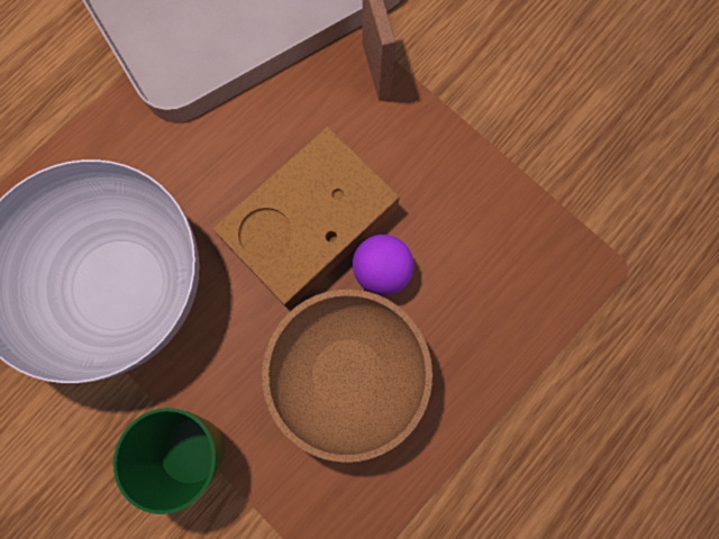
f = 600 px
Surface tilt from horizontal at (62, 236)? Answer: 42°
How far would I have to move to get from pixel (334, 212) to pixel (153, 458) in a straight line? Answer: 8.1 inches
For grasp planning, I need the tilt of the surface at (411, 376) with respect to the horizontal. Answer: 54°
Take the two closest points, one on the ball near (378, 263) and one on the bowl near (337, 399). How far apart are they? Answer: 0.2 inches
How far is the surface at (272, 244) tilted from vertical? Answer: 90°
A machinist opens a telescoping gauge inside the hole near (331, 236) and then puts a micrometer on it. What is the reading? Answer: 0.3 inches
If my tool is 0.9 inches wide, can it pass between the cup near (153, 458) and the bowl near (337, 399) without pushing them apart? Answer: yep
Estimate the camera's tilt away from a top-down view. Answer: 12°
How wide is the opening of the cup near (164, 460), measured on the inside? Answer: 2.2 inches
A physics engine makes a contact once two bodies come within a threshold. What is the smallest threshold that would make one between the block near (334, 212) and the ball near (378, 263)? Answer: 0.2 inches
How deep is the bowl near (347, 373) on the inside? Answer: 1.5 inches
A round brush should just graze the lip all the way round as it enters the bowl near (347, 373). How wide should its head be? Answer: 4.0 inches
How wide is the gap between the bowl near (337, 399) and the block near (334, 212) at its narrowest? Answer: 0.4 inches
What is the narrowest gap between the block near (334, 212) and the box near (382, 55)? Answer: 2.0 inches
